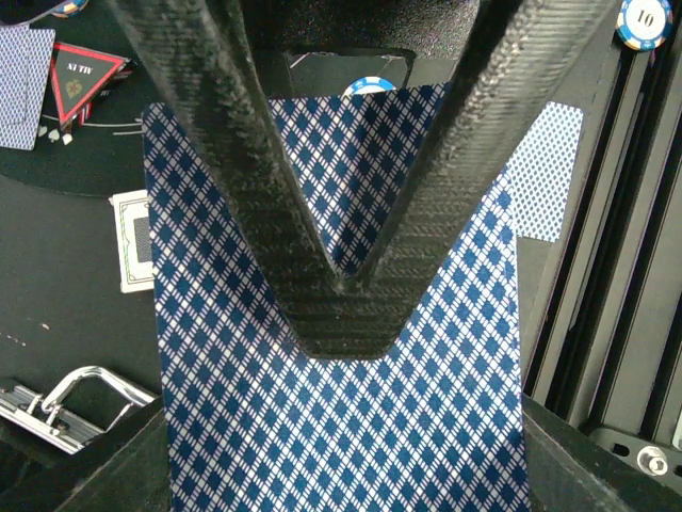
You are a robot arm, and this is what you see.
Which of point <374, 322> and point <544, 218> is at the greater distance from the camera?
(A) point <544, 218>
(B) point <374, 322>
A
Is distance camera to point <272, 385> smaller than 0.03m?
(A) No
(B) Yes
A
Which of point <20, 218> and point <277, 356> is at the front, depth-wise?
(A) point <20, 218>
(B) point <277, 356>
B
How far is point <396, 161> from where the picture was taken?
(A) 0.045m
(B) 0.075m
B
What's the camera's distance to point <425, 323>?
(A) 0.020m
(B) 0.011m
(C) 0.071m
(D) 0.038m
C
